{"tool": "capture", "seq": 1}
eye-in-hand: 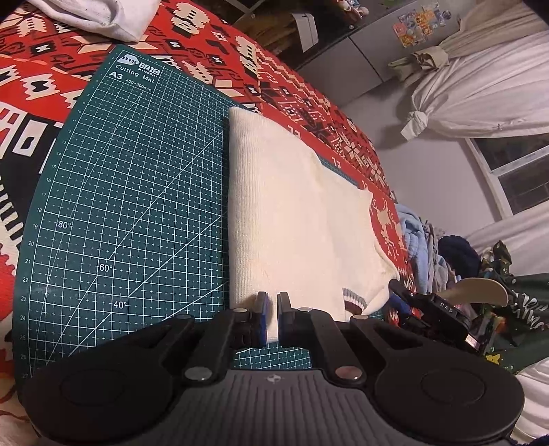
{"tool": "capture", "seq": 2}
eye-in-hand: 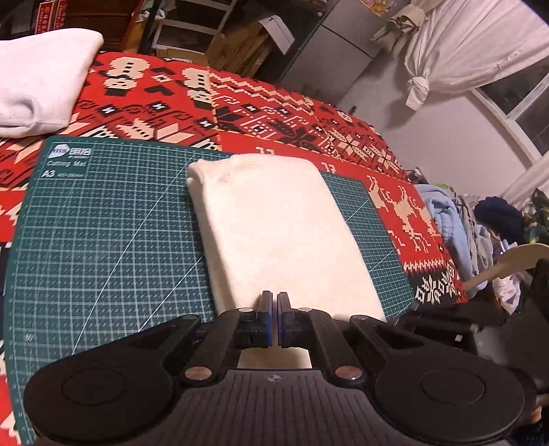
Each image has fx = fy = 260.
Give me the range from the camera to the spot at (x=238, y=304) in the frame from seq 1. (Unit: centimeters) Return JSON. {"estimate_cm": 16.8}
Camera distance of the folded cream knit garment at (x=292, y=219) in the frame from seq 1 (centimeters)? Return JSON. {"estimate_cm": 23.1}
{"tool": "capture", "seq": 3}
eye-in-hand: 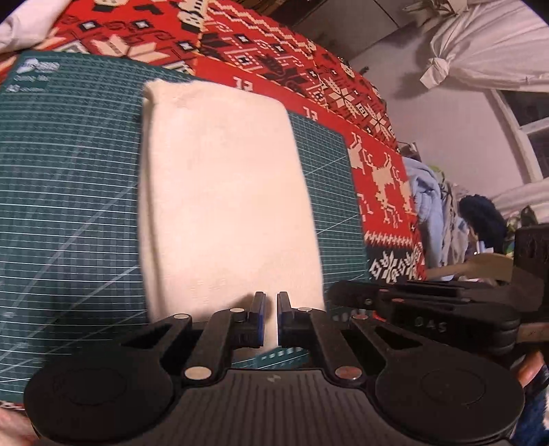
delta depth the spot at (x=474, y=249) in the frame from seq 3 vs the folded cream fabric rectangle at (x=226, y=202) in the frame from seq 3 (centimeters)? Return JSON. {"estimate_cm": 53.7}
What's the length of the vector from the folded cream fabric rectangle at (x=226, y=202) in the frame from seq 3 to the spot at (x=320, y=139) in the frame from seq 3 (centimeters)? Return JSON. {"estimate_cm": 22.1}
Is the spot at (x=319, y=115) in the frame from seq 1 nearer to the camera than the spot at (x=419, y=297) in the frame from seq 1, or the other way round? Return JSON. {"estimate": "spot at (x=419, y=297) in the frame from seq 1"}
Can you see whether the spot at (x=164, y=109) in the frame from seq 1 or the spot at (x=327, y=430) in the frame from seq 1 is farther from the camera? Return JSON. {"estimate": "spot at (x=164, y=109) in the frame from seq 1"}
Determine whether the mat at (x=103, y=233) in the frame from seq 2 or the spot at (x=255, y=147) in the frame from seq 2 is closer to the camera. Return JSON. {"estimate": "mat at (x=103, y=233) in the frame from seq 2"}
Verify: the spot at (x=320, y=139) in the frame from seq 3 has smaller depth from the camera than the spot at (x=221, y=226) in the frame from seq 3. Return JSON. {"estimate": false}
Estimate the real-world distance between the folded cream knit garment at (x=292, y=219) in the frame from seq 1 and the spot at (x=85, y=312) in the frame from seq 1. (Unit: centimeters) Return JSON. {"estimate_cm": 18.2}
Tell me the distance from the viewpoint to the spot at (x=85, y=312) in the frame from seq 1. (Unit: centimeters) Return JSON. {"estimate_cm": 10.7}
